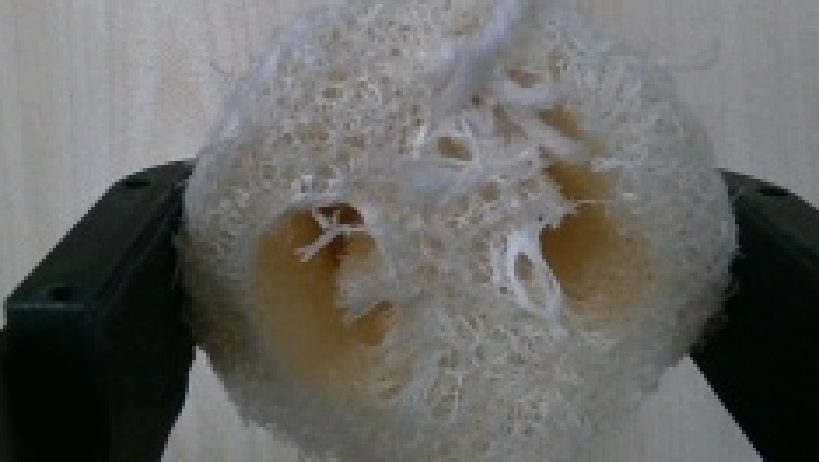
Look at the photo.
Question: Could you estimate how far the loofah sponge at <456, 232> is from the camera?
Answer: 6.9 centimetres.

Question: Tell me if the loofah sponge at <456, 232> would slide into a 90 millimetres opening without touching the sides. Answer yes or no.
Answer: Yes.

